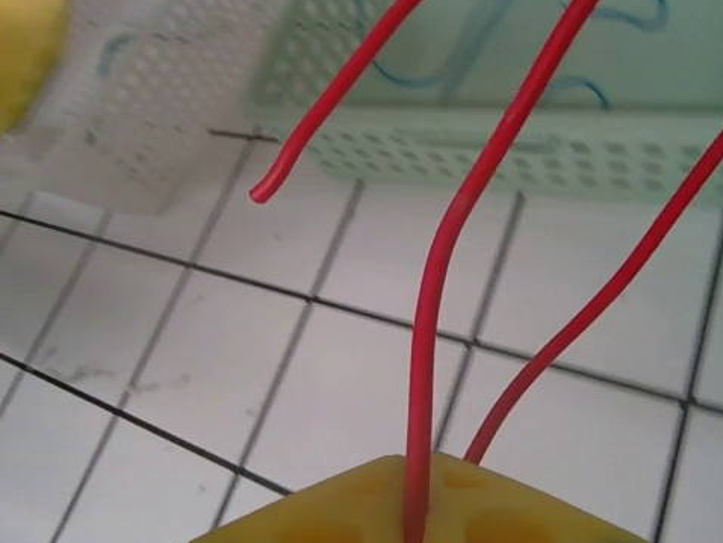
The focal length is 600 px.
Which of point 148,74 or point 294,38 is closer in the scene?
point 294,38

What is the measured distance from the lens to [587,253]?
11.32 inches

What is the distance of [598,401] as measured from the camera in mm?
259

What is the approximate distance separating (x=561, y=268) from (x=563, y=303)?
0.018 metres

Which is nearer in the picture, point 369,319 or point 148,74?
point 369,319

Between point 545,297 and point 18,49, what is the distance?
9.22 inches

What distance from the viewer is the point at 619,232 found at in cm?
28.5

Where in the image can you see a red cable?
(434, 260)

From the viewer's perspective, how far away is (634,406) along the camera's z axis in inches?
9.92

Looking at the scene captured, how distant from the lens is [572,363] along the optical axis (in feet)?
0.887

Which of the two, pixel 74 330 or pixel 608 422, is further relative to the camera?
pixel 74 330

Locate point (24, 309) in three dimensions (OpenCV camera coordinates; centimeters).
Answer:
(-24.4, 2.7, 44.8)

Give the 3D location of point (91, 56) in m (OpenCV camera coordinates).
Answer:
(-0.239, -0.191, 0.542)

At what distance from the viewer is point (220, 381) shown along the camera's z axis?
349 millimetres

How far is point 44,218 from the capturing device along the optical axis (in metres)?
0.482

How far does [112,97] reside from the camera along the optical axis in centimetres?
33.6

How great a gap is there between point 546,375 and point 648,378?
44 millimetres

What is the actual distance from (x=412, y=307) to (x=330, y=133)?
100mm
